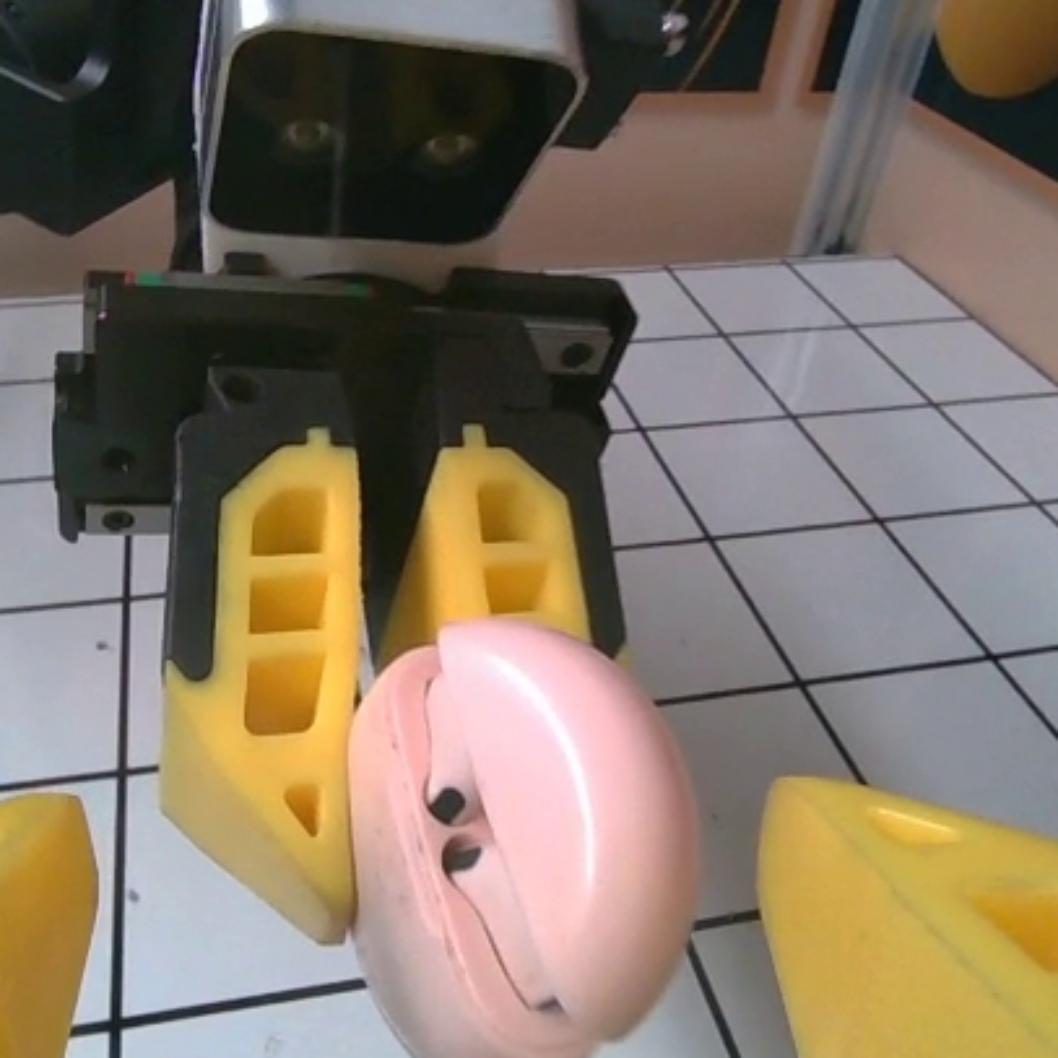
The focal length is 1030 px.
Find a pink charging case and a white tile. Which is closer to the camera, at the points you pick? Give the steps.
Pink charging case: at (518, 778), depth ≈ 10.8 cm
White tile: at (848, 606), depth ≈ 50.5 cm
Comparison: 10.8 < 50.5
Closer to the camera: pink charging case
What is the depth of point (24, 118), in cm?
23.3
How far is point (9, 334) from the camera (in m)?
0.68
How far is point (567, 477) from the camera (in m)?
0.16
